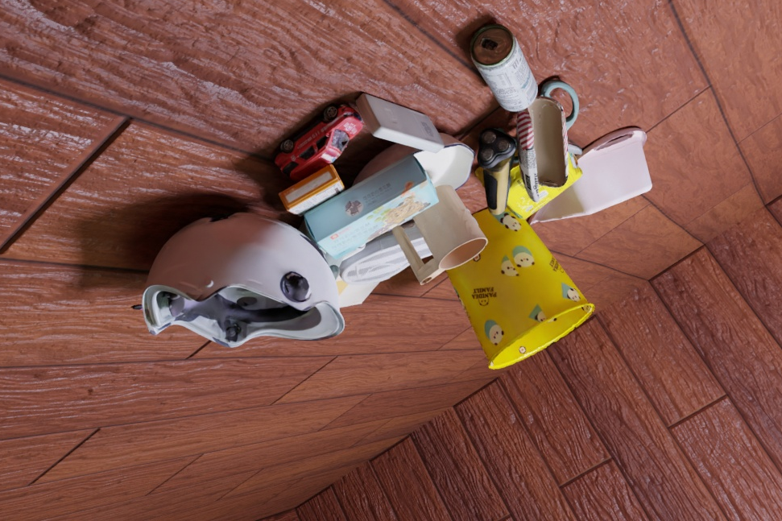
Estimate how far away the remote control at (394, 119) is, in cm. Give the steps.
Edge pixels: (356, 109), (442, 139)
Actual size parallel to the image plane ≈ 11.7 cm
Apparent size = √((442 − 356)² + (139 − 109)²) = 91 px
Focal length ≈ 740 px
Distance from the camera = focal length × actual size ÷ apparent size = 740 × 11.7 ÷ 91 = 95.1 cm
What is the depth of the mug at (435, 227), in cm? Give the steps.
Edge pixels: (403, 253), (471, 213)
Actual size parallel to the image plane ≈ 12.0 cm
Apparent size = √((471 − 403)² + (253 − 213)²) = 79 px
Distance from the camera = focal length × actual size ÷ apparent size = 740 × 12.0 ÷ 79 = 112.4 cm
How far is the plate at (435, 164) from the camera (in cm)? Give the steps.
Edge pixels: (363, 167), (471, 171)
Actual size parallel to the image plane ≈ 16.1 cm
Apparent size = √((471 − 363)² + (171 − 167)²) = 108 px
Distance from the camera = focal length × actual size ÷ apparent size = 740 × 16.1 ÷ 108 = 110.3 cm
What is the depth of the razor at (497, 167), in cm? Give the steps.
Edge pixels: (504, 131), (491, 212)
Actual size parallel to the image plane ≈ 12.6 cm
Apparent size = √((504 − 491)² + (212 − 131)²) = 82 px
Distance from the camera = focal length × actual size ÷ apparent size = 740 × 12.6 ÷ 82 = 113.7 cm
